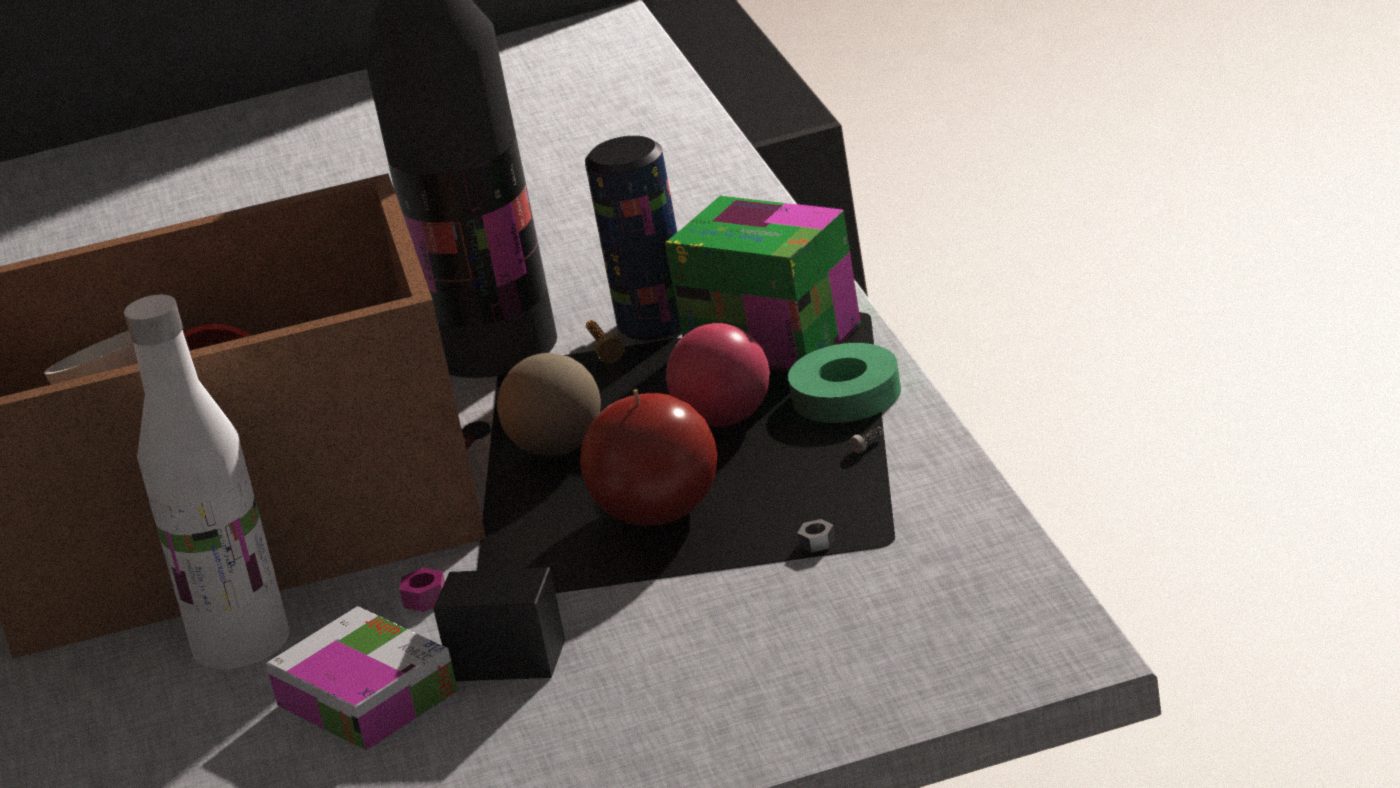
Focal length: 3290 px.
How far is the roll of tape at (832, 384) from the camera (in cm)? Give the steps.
True size ≈ 6.9 cm
Edges: (791, 391), (898, 374)
Size in the image = √((898 - 791)² + (391 - 374)²) = 108 px
Depth = focal length × true size / size in the image = 3290 × 6.9 / 108 = 210.2 cm
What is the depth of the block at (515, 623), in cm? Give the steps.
True size ≈ 7.2 cm
Edges: (438, 627), (561, 621)
Size in the image = √((561 - 438)² + (627 - 621)²) = 123 px
Depth = focal length × true size / size in the image = 3290 × 7.2 / 123 = 192.6 cm
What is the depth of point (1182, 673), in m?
3.236
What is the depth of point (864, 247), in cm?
416.5
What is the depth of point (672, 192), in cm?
246.1
